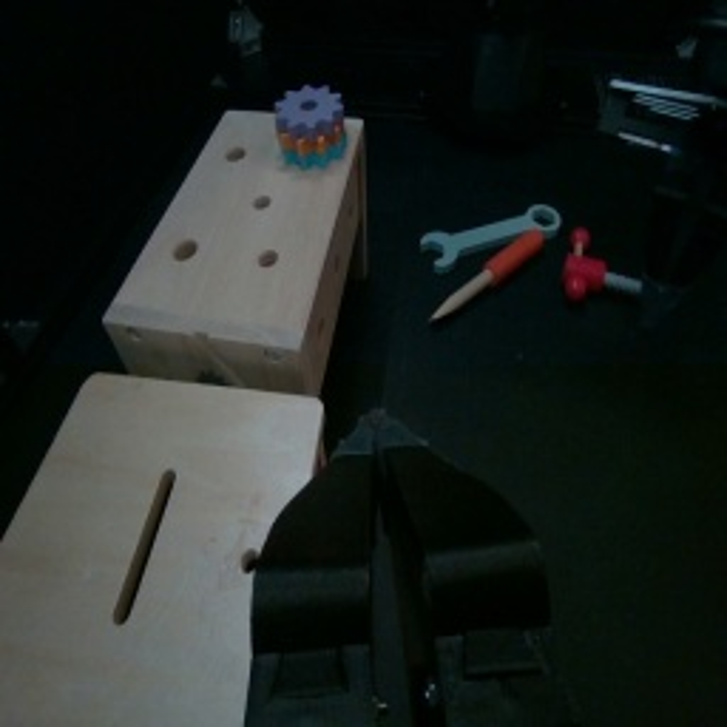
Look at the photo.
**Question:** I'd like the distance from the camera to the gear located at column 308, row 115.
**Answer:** Close to 0.252 m.

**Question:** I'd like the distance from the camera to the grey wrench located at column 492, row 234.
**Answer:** Close to 0.360 m.

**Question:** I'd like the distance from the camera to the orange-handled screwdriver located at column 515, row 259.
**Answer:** Close to 0.341 m.

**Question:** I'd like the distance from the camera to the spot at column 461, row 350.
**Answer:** Close to 0.313 m.

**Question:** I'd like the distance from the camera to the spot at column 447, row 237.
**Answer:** Close to 0.362 m.

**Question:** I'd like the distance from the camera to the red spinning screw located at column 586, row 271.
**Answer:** Close to 0.329 m.

